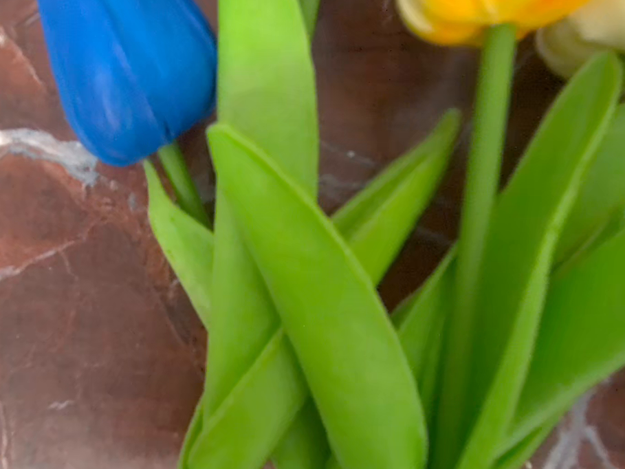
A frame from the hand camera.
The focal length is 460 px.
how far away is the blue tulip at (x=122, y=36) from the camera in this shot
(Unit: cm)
About 7.9 cm

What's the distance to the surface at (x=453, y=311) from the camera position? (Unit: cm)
About 9.9 cm

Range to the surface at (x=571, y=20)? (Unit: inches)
About 4.5 in

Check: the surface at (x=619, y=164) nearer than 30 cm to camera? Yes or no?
Yes

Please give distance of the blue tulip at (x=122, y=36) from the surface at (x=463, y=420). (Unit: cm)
About 9.0 cm

